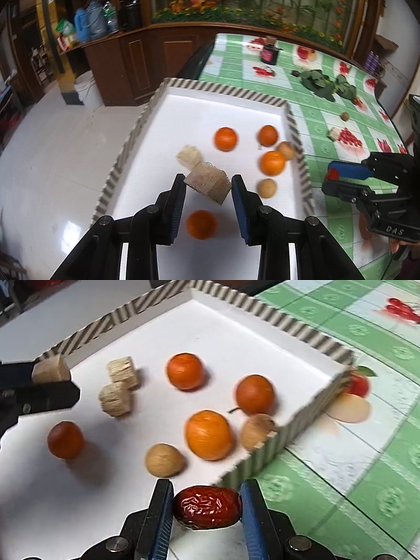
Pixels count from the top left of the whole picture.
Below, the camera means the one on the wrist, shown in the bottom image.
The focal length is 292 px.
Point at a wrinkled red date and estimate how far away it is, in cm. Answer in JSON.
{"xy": [208, 507], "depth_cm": 11.2}
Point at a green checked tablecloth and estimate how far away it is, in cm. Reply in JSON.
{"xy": [387, 410], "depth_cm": 20.4}
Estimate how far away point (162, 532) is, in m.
0.092
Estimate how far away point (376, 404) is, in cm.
21.0
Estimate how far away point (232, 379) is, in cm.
25.0
